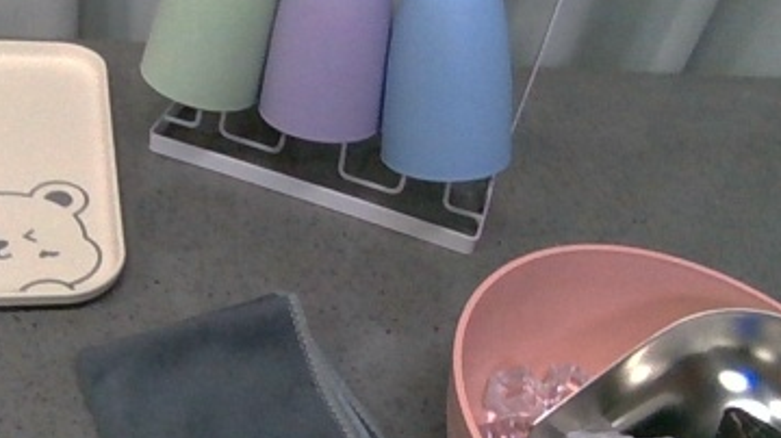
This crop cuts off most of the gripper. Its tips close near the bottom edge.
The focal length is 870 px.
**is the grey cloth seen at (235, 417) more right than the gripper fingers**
no

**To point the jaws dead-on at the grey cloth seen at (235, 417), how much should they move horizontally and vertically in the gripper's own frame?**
0.9 in left, 8.5 in down

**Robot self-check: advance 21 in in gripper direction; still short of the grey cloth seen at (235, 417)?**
no

